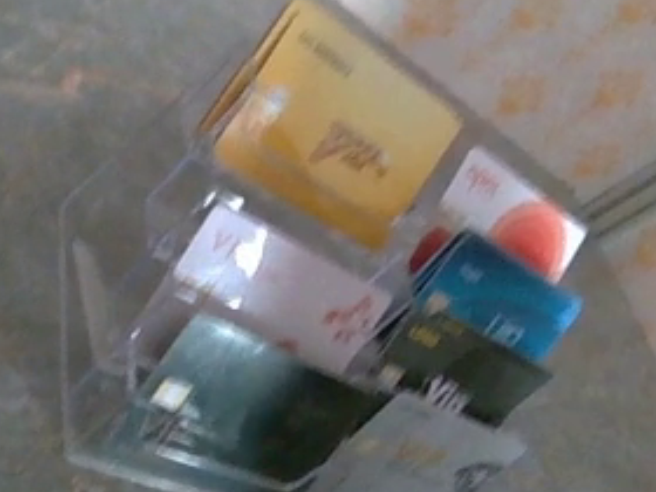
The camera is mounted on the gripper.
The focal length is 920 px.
- Does the white card at 301,301 fit in 4.3 centimeters of space side to side?
A: Yes B: No
- A
- What would you say the width of the gold card at 336,132 is?
A: 1.2 centimeters B: 2.7 centimeters C: 5.8 centimeters D: 0.6 centimeters
- C
- How far off is the gold card at 336,132 from whoever took this picture?
A: 18.6 centimeters B: 30.9 centimeters
- B
- Estimate how far from the lens the white card at 301,301 is.
A: 30.5 centimeters B: 66.0 centimeters C: 14.1 centimeters
- A
